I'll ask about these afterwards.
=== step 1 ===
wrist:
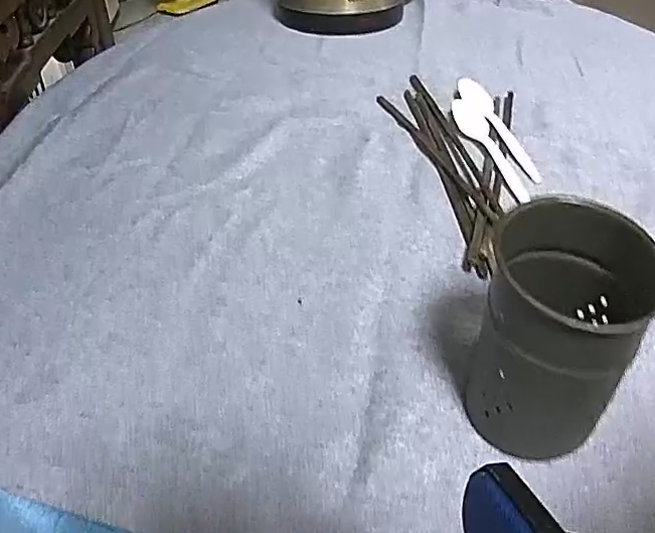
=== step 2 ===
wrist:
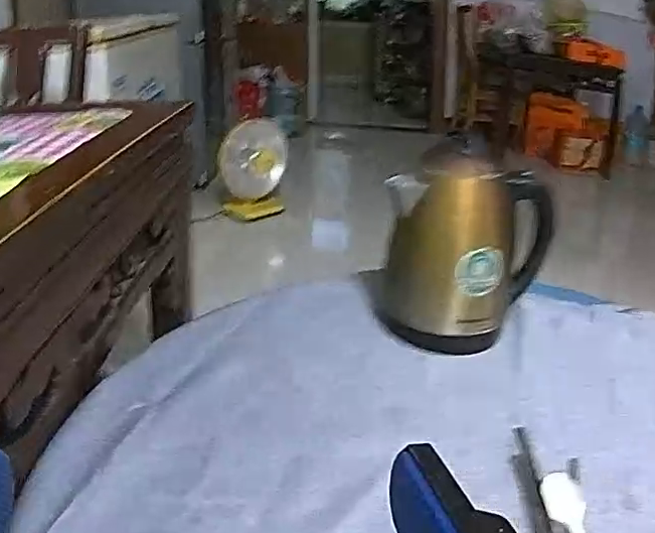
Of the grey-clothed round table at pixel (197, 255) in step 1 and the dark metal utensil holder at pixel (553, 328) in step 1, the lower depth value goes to the dark metal utensil holder.
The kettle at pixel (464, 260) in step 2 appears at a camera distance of 64 cm.
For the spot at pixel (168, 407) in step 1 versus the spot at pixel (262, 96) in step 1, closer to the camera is the spot at pixel (168, 407) in step 1.
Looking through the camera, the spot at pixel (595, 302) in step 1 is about 28 cm away.
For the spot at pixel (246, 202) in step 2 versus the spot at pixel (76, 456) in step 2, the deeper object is the spot at pixel (246, 202) in step 2.
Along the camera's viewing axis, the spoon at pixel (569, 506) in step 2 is 46 cm out.
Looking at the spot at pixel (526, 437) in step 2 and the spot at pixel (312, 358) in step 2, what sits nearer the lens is the spot at pixel (526, 437) in step 2.
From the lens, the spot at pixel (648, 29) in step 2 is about 424 cm away.
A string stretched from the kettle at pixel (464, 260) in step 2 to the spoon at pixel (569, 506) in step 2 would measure 28 cm.
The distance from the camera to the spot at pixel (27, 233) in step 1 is 42 cm.
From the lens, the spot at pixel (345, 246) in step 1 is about 40 cm away.
